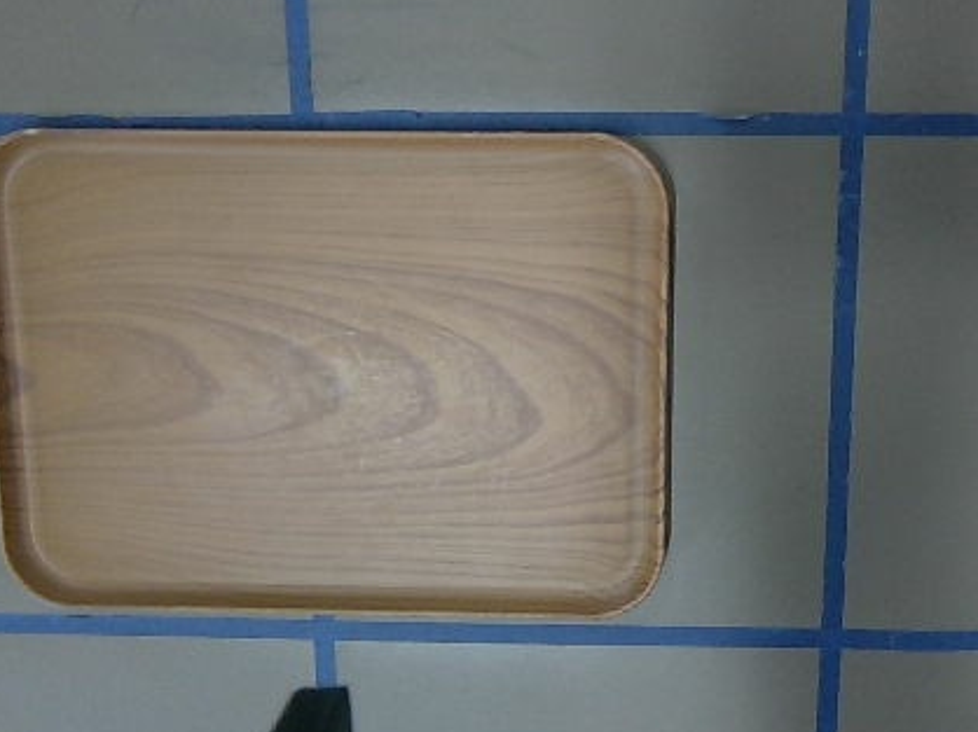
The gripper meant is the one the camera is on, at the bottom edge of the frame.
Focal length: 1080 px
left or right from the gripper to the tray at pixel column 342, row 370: left
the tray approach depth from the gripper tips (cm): 34
